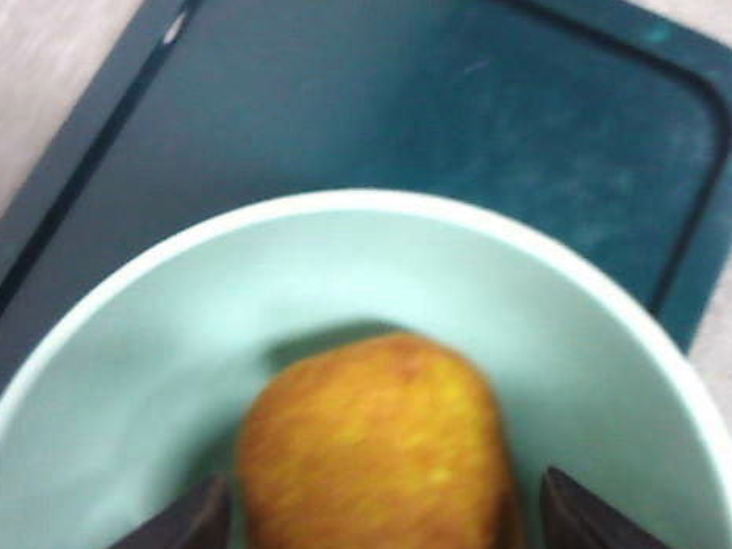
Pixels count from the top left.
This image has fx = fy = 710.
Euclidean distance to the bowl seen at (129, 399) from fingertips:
55 millimeters
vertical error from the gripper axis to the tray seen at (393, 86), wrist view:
up 63 millimeters
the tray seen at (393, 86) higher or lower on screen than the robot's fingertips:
higher
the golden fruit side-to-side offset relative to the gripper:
left 2 millimeters
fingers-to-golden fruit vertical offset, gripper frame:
down 2 millimeters
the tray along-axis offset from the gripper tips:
95 millimeters
